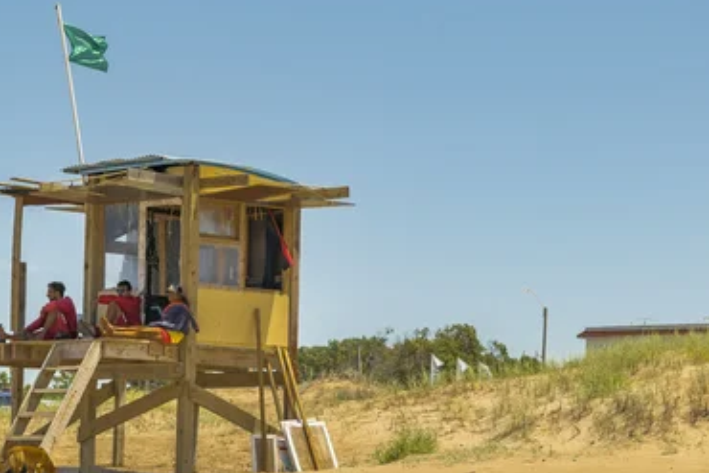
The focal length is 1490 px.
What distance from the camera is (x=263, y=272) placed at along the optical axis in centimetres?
2075

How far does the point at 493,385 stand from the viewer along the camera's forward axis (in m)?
23.2

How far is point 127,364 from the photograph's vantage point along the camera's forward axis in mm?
19680

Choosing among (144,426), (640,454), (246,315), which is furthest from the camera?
(144,426)

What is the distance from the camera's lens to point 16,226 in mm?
21430

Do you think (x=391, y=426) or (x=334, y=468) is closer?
(x=334, y=468)

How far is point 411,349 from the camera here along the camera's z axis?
56.2m

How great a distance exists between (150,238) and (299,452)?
3.82m

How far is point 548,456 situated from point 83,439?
6.49m

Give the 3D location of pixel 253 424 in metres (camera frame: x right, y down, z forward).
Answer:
(-1.34, 2.51, 19.83)

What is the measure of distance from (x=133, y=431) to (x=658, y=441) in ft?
43.3

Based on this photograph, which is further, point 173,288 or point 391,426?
point 391,426

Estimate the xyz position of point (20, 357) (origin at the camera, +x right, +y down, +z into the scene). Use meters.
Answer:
(-4.45, 1.60, 19.61)

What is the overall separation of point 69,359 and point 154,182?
97.3 inches

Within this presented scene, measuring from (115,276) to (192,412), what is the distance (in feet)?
8.73

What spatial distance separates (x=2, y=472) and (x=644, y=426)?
25.1 ft

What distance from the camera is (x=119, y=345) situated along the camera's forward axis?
716 inches

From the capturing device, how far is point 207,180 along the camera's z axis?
19306 millimetres

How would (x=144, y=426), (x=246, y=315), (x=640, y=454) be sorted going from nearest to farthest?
(x=640, y=454)
(x=246, y=315)
(x=144, y=426)

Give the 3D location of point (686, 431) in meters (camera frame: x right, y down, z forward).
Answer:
(3.92, 2.31, 17.72)

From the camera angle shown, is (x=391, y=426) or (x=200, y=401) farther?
(x=391, y=426)

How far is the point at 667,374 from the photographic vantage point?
66.2ft

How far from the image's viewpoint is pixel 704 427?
58.1ft
